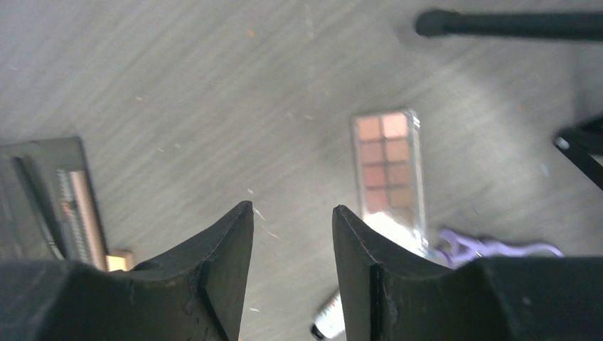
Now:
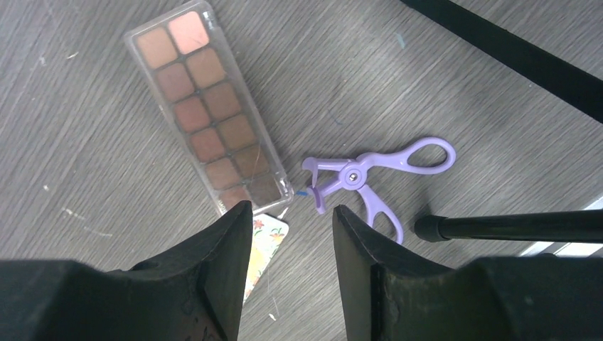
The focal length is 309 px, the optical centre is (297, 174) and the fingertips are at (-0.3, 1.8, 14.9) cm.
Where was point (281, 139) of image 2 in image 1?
[429, 211]
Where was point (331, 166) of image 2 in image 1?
[465, 242]
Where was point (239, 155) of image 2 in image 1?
[397, 213]
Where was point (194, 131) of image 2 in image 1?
[372, 187]
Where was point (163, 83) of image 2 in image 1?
[364, 152]
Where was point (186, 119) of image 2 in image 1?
[369, 178]
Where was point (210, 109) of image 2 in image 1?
[389, 176]
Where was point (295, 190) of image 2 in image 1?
[428, 249]
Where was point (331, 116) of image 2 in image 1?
[472, 206]
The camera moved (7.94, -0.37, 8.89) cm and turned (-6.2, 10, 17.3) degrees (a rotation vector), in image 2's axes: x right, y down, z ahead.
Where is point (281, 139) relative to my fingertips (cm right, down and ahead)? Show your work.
Same point in image 1: (429, 211)
Lens distortion: small
Without the rotation = (429, 211) rotated by (6.2, -10, -17.3) degrees = (369, 146)
Parallax in x = 369 - 281 = 88 px
Pixels from centre = 369 - 297 = 72 px
Depth = (focal length × move right - pixels from centre × move ahead) / parallax = (309 × 7.94 - 72 × 8.89) / 88 = (2453.46 - 640.08) / 88 = 1813.38 / 88 = 20.6 cm
Right of the camera = (x - centre x) × depth / focal length = (281 - 297) × 20.6 / 309 = -1.1 cm
Down from the camera = (y - centre y) × depth / focal length = (139 - 174) × 20.6 / 309 = -2.3 cm
Offset = (right, down, depth) - fingertips = (-1.1, -2.3, 20.6) - (-0.3, 1.8, 14.9) = (-0.8, -4.1, 5.7) cm
Between the fingers? no
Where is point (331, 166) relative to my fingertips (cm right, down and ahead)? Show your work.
Same point in image 1: (465, 242)
Lens distortion: small
Without the rotation = (465, 242) rotated by (6.2, -10, -17.3) degrees = (407, 164)
Parallax in x = 407 - 331 = 76 px
Pixels from centre = 407 - 297 = 110 px
Depth = (focal length × move right - pixels from centre × move ahead) / parallax = (309 × 7.94 - 110 × 8.89) / 76 = (2453.46 - 977.9) / 76 = 1475.56 / 76 = 19.4 cm
Right of the camera = (x - centre x) × depth / focal length = (331 - 297) × 19.4 / 309 = 2.1 cm
Down from the camera = (y - centre y) × depth / focal length = (166 - 174) × 19.4 / 309 = -0.5 cm
Offset = (right, down, depth) - fingertips = (2.1, -0.5, 19.4) - (-0.3, 1.8, 14.9) = (2.4, -2.3, 4.5) cm
Between the fingers? no
